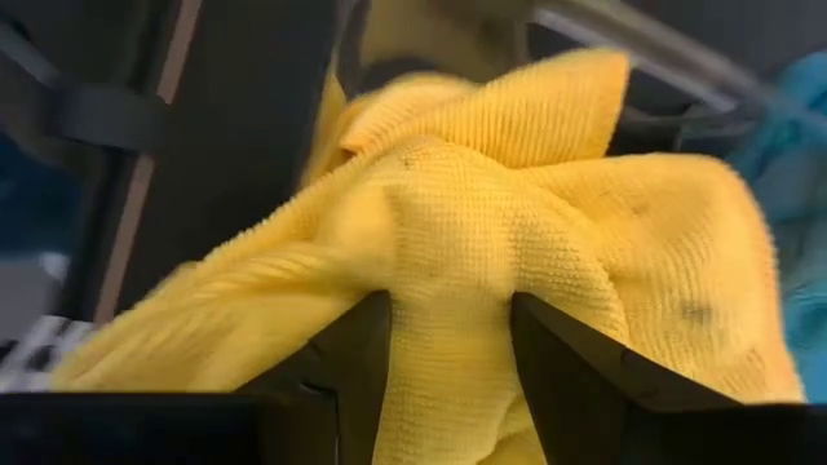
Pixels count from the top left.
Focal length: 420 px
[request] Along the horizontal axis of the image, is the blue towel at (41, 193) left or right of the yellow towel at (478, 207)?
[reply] Left
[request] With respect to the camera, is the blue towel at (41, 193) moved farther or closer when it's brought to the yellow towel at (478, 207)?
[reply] Closer
